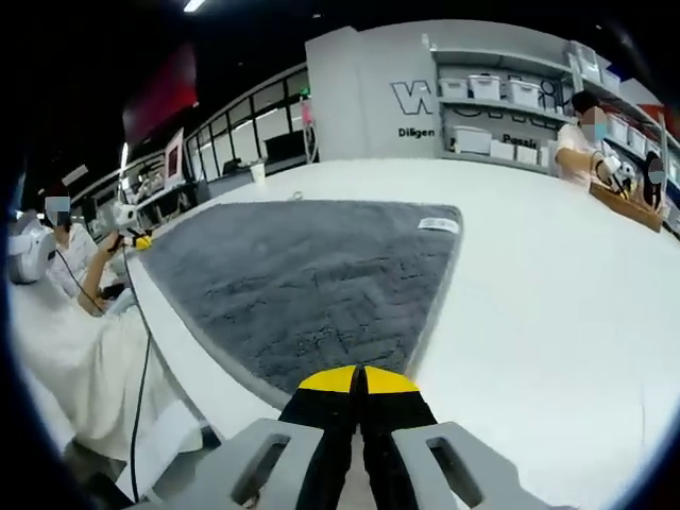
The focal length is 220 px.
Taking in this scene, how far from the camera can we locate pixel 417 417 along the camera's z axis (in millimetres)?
61

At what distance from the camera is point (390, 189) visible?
0.472 metres

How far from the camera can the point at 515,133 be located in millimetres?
1735

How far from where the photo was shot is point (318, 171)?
2.970 ft

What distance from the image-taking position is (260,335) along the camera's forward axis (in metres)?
0.147

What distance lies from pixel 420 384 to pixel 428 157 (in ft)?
9.459

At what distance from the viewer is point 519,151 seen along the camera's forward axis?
1.575 metres

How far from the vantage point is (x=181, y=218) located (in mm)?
656

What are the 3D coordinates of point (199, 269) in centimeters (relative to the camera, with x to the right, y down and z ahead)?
(-20.7, 0.5, 25.0)

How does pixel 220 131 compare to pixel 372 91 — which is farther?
pixel 220 131

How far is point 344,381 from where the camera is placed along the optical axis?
9.1cm

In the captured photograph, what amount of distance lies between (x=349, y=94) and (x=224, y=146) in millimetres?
4081

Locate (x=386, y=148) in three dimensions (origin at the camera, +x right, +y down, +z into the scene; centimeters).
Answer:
(42.0, -152.9, 261.7)

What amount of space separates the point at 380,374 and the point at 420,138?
2906 millimetres

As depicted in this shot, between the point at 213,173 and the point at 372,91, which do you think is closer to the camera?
the point at 372,91

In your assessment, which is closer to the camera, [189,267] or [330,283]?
[330,283]

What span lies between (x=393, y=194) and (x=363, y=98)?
269.1 centimetres
